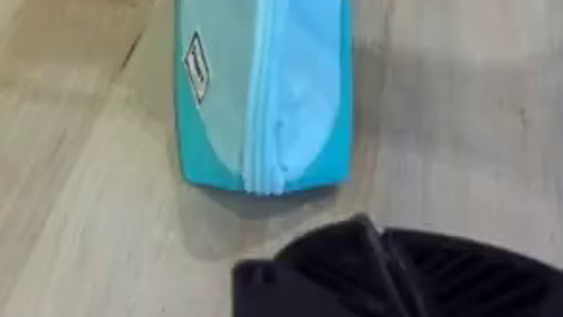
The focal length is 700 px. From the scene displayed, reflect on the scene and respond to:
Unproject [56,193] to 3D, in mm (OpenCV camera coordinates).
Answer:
(-101, 15, 306)

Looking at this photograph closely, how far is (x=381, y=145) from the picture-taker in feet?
1.162

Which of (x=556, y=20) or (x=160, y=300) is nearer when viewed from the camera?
(x=160, y=300)

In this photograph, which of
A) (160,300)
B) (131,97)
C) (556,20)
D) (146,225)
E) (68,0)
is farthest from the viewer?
(556,20)

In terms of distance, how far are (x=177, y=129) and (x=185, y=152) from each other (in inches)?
0.66

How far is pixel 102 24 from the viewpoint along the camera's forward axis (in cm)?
37.8

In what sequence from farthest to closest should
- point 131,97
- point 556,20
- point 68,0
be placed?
point 556,20
point 68,0
point 131,97

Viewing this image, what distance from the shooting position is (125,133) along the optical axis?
1.093 ft

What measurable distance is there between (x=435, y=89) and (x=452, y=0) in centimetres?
8.0

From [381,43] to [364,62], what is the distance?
0.021m

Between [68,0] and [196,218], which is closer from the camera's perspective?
[196,218]

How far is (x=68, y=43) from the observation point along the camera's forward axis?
366 mm

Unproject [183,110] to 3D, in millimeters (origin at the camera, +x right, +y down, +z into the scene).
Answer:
(-44, -22, 313)

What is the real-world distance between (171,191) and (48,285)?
0.070 meters

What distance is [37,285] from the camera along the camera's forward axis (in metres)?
0.277

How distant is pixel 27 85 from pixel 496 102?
24.5 cm

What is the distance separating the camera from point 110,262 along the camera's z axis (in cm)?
28.9

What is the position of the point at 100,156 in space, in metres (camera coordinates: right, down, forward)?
(-0.085, -0.001, 0.322)

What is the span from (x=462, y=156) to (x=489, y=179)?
1.7cm

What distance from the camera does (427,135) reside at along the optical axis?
36.3cm

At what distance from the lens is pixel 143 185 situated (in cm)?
31.6

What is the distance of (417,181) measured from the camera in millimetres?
343
